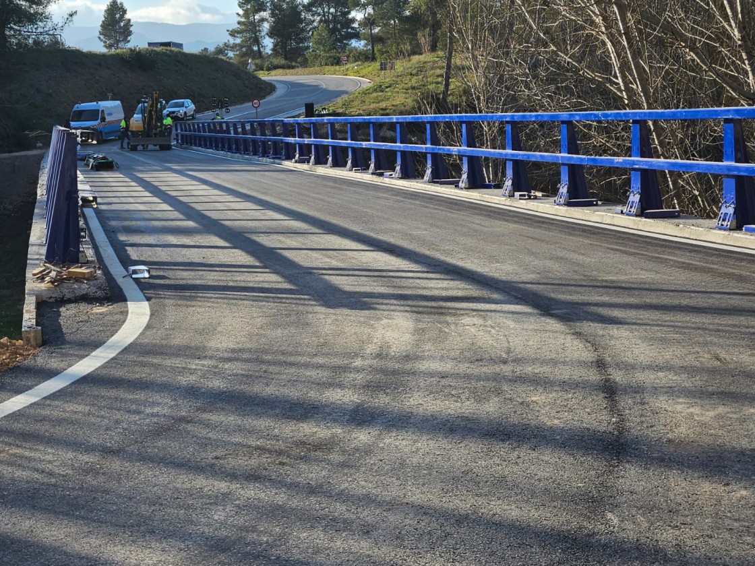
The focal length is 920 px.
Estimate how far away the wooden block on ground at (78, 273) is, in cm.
773.0
